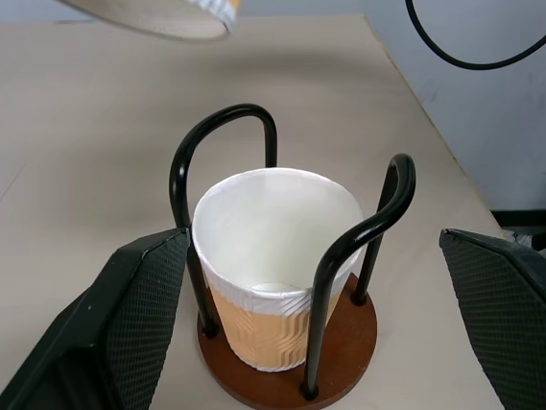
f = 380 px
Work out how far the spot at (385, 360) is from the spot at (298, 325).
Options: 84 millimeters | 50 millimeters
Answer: 84 millimeters
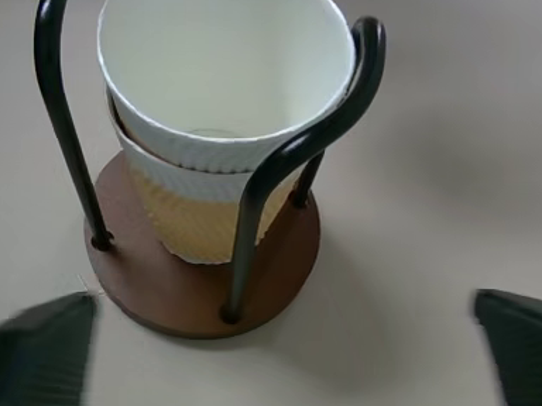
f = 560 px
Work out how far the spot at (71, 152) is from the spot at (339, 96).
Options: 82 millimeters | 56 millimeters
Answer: 82 millimeters
